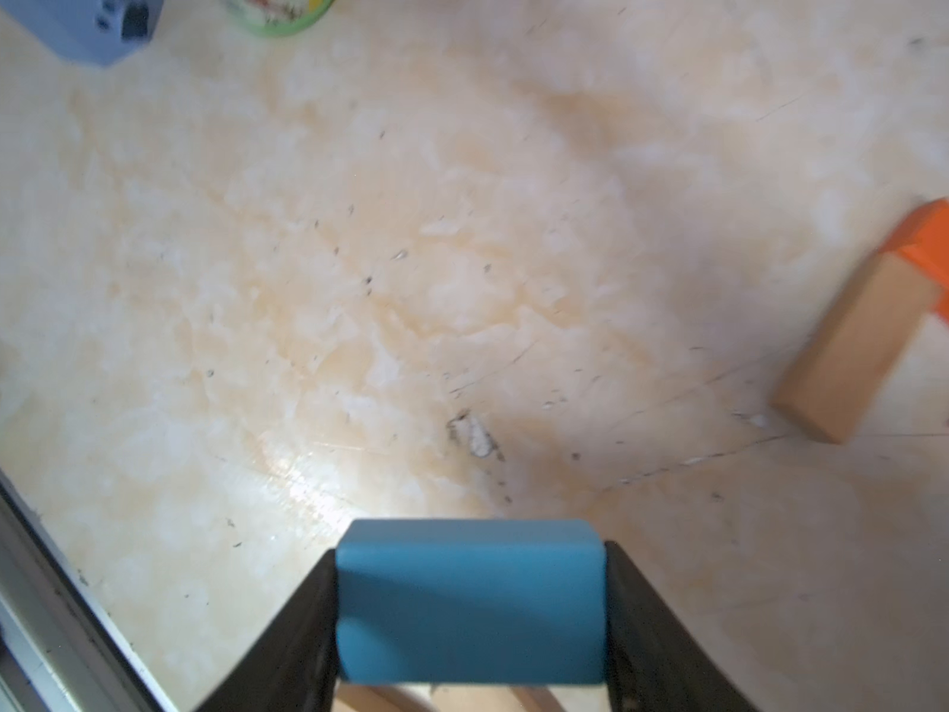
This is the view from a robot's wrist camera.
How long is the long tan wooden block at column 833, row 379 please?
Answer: Taking its longest dimension, the long tan wooden block at column 833, row 379 measures about 7.7cm.
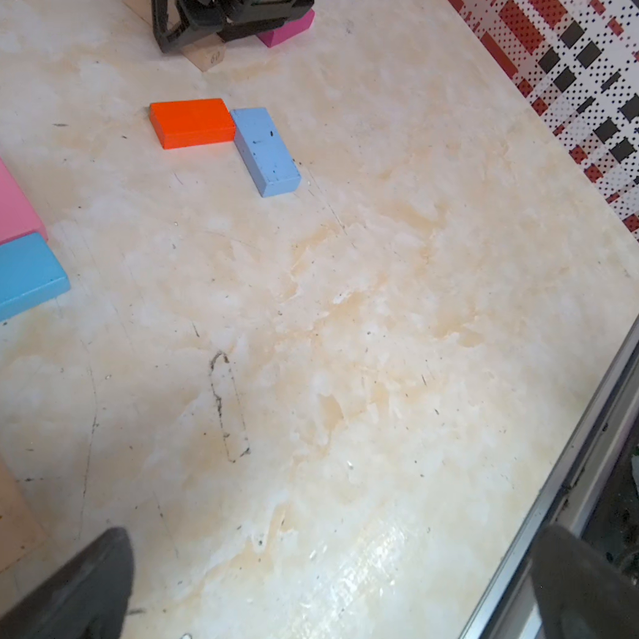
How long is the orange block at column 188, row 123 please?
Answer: Taking its longest dimension, the orange block at column 188, row 123 measures about 5.2cm.
